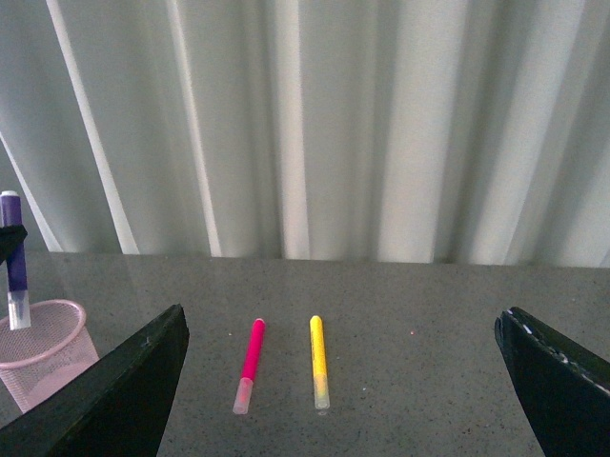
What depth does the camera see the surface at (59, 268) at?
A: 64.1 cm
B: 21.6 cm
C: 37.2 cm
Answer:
A
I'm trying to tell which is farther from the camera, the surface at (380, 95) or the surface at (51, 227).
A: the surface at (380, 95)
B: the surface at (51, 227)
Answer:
B
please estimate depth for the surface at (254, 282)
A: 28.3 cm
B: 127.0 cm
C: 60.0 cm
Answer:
C
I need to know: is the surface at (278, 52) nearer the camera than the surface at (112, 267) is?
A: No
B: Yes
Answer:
B
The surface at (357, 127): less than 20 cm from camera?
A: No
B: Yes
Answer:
A
